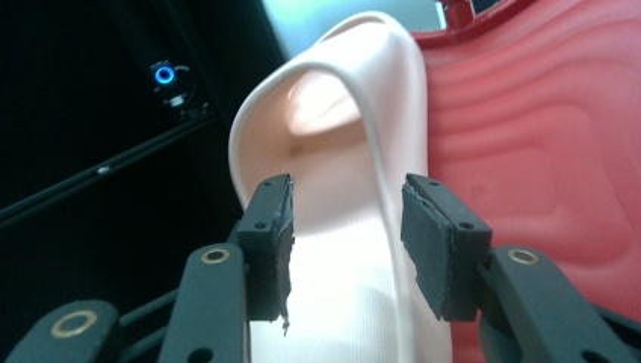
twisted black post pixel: No twisted black post in view
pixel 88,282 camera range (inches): 37.6
